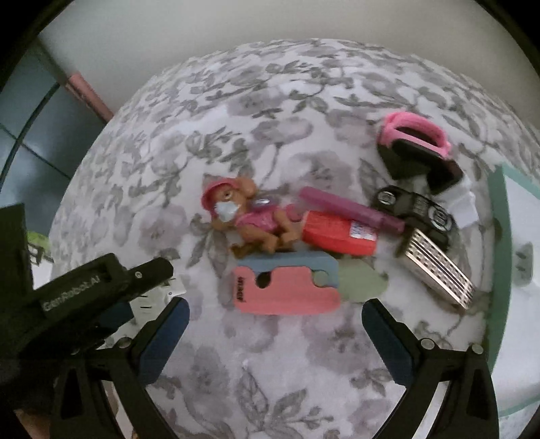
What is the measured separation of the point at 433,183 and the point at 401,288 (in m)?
0.079

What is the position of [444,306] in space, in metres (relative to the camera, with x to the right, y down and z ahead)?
(0.126, 0.050, 0.108)

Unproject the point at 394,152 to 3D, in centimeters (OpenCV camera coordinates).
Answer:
(8.4, -6.0, 11.8)

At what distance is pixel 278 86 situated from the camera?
21.5 centimetres

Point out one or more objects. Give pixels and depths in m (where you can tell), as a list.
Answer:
- purple stick (351, 209): 0.129 m
- black toy car (415, 209): 0.113 m
- teal-rimmed tray (500, 236)
- red tube (338, 233): 0.128 m
- pink-and-blue block (287, 287): 0.128 m
- patterned metal bar (439, 270): 0.099 m

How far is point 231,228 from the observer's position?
162 mm

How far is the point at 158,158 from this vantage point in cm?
23.7

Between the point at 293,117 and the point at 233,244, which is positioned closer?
the point at 233,244

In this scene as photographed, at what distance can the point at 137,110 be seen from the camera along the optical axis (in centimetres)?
35.7

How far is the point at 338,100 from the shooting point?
193 mm

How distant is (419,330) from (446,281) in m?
0.041

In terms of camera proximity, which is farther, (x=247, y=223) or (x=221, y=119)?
(x=221, y=119)

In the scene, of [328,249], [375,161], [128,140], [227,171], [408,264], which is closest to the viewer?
[408,264]

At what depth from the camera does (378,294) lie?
12.6cm

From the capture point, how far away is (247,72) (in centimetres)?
26.6

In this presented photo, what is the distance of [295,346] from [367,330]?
0.055 metres

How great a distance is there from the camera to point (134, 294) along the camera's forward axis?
4.14 inches

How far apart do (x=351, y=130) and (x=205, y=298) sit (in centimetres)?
20.4
